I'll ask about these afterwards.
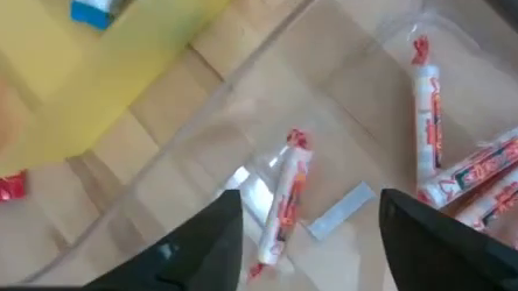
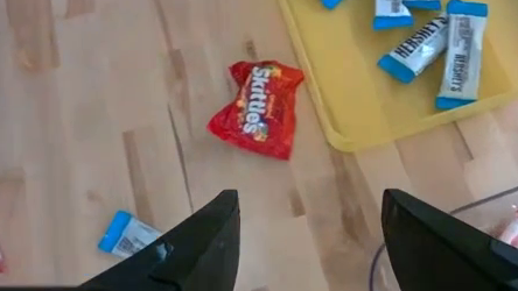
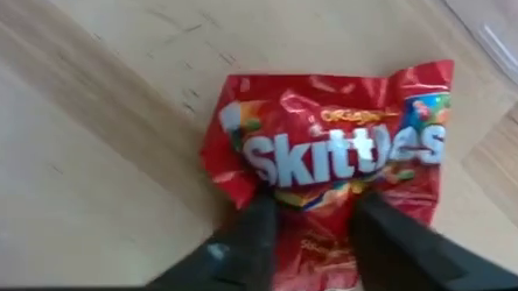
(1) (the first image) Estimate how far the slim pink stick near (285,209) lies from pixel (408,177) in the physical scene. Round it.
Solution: about 0.07 metres
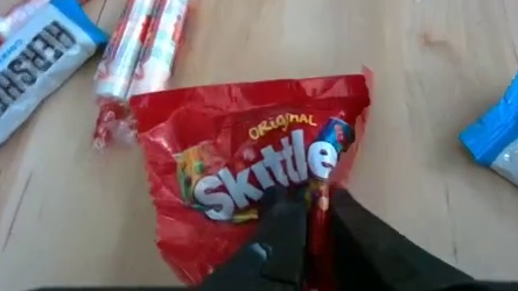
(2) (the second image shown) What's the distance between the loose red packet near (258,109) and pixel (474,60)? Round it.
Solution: about 0.18 metres
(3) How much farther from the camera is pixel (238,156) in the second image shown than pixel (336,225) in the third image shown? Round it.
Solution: 0.22 metres
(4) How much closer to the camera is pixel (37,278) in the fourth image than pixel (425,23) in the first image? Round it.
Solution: 0.07 metres
